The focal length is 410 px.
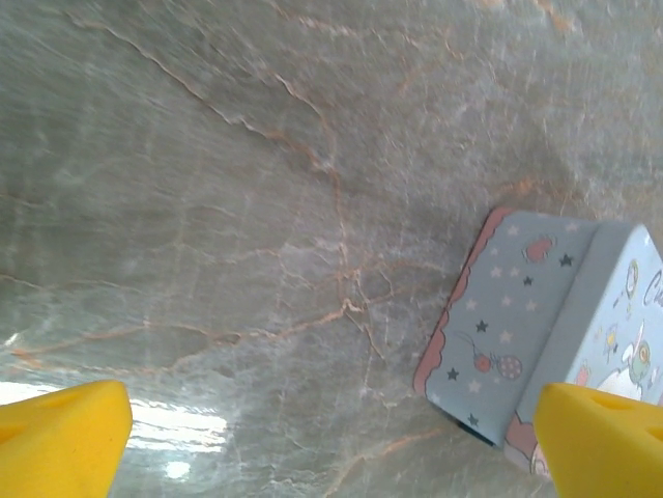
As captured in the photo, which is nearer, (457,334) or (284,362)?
(284,362)

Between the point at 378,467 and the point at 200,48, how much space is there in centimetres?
23.1

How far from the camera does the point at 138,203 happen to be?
131mm

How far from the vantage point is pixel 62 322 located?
0.126 m

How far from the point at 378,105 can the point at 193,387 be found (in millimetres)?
140

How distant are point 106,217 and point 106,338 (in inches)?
1.59

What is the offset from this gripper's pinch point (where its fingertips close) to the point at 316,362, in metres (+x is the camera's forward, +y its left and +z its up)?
(0.097, 0.006, -0.018)

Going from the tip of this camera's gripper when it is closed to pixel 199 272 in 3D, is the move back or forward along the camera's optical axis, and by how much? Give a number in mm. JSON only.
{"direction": "forward", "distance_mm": 55}

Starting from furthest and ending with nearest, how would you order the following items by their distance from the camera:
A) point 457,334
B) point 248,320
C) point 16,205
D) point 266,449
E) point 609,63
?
point 609,63
point 457,334
point 266,449
point 248,320
point 16,205

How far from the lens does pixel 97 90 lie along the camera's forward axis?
0.118 meters

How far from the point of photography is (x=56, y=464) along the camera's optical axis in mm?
71

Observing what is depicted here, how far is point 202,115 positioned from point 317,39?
55 mm

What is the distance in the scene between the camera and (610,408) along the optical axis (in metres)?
0.076

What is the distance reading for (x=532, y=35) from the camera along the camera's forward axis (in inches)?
9.22

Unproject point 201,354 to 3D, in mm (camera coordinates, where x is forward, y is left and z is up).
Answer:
(156, 48, -40)

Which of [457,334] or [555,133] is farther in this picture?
[555,133]

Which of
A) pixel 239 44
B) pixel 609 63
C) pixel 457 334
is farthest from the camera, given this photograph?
pixel 609 63

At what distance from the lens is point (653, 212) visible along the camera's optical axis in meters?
0.416

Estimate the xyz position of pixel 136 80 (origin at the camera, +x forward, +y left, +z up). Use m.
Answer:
(0.123, 0.058, 0.052)

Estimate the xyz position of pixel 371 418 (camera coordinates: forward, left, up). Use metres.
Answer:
(0.223, -0.025, -0.093)

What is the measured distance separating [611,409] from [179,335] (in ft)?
0.426

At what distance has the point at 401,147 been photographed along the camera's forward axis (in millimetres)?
193

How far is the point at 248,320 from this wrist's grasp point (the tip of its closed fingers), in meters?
0.078

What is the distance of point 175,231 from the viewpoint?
140mm

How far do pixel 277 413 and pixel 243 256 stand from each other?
7.6 centimetres

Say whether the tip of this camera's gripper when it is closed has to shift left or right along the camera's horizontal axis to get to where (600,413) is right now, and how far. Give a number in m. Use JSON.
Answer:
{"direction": "right", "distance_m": 0.049}
